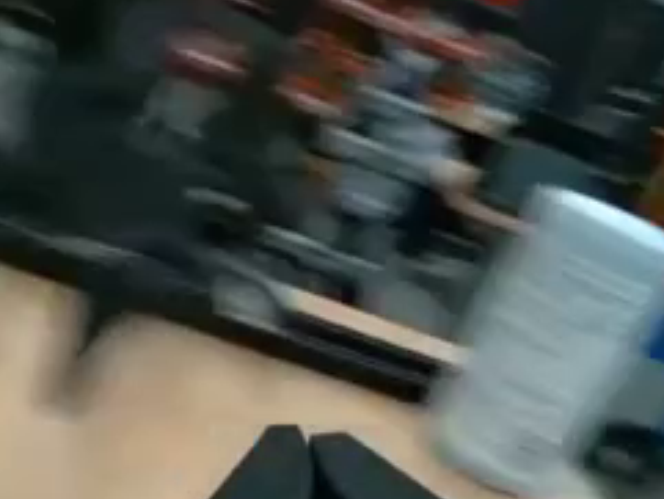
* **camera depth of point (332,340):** 0.768 m
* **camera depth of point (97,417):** 0.534 m
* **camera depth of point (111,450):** 0.509 m
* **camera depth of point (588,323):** 0.634 m
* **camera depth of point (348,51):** 2.255 m
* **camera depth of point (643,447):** 0.803 m
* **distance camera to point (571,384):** 0.648 m
